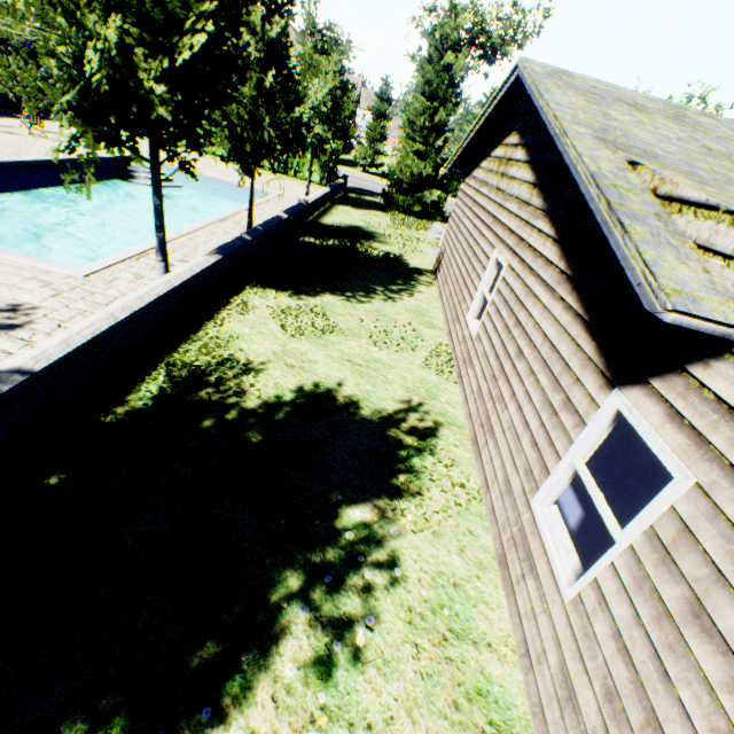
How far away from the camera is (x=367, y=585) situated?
3850 millimetres

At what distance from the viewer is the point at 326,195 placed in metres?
20.0

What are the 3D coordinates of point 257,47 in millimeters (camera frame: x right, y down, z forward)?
(-2984, -8703, 10000)

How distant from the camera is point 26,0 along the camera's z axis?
4770 millimetres

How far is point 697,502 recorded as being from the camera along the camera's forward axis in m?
2.29

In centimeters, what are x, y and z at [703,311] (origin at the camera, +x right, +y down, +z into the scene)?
(193, -32, 210)

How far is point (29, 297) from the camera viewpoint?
6648 millimetres

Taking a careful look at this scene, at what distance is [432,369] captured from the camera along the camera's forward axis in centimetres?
799

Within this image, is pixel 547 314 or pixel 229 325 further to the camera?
pixel 229 325

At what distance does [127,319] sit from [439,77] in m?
22.0

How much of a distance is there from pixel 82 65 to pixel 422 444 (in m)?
7.39

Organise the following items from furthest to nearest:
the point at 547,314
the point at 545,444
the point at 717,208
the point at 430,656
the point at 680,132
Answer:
the point at 680,132 → the point at 547,314 → the point at 545,444 → the point at 430,656 → the point at 717,208

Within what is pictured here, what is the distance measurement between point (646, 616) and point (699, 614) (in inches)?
15.2

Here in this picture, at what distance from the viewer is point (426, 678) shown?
3295mm

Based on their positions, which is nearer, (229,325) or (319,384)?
(319,384)

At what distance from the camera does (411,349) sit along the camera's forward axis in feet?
27.8

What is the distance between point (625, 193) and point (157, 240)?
8.28 m

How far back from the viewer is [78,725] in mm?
2578

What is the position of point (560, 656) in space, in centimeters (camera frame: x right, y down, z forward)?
(162, 243, 307)

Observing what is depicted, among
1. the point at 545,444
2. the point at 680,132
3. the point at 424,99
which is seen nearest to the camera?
the point at 545,444

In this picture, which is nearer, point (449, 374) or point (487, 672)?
point (487, 672)

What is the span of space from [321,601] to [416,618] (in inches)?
38.5

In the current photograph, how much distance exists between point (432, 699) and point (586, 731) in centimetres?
117
